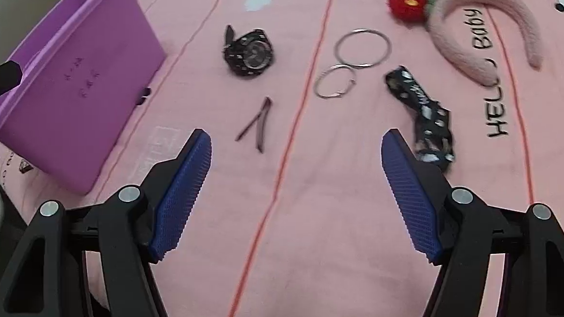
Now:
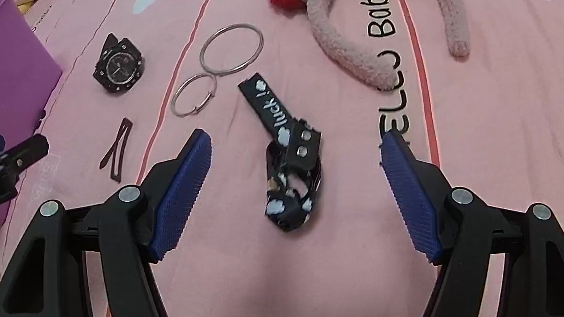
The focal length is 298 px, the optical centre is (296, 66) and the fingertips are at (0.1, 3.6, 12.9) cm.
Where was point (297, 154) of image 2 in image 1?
[437, 124]
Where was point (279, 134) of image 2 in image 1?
[422, 109]
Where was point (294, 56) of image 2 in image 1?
[419, 57]
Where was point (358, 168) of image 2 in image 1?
[474, 138]
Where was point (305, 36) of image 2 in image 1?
[426, 43]
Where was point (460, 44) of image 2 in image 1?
[537, 58]
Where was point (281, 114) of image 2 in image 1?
[423, 96]
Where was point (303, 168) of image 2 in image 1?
[440, 135]
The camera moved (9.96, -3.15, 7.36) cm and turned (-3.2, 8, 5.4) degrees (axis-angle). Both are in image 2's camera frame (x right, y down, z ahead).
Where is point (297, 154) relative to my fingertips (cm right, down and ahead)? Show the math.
In image 1: (437, 124)
Lens distortion: too large to triangulate
Depth ≈ 20.0 cm
Right of the camera ≈ 0.1 cm
Down from the camera ≈ 6.1 cm
Offset = (right, down, depth) - fingertips = (0.1, 6.1, 20.0) - (0.1, 3.6, 12.9) = (0.0, 2.5, 7.1) cm
Is that point where the fingertips would close? no
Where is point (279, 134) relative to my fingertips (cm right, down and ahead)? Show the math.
In image 1: (422, 109)
Lens distortion: too large to triangulate
Depth ≈ 20.9 cm
Right of the camera ≈ -1.3 cm
Down from the camera ≈ 4.9 cm
Offset = (right, down, depth) - fingertips = (-1.3, 4.9, 20.9) - (0.1, 3.6, 12.9) = (-1.4, 1.3, 8.0) cm
Is that point where the fingertips would close? no
